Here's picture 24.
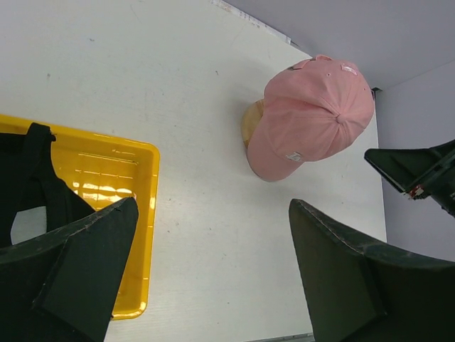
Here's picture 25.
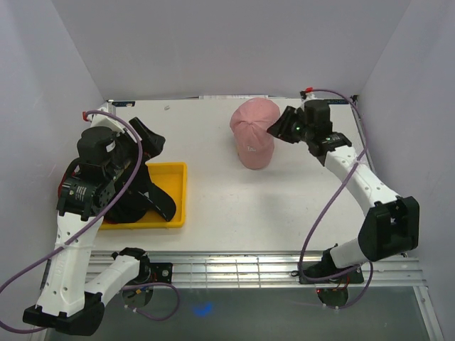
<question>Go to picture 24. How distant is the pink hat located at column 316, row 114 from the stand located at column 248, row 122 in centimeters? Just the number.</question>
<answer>18.1</answer>
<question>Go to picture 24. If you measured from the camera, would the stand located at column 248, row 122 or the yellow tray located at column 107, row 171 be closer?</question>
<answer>yellow tray</answer>
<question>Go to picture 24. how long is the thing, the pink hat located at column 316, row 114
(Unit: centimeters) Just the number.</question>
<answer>25.0</answer>
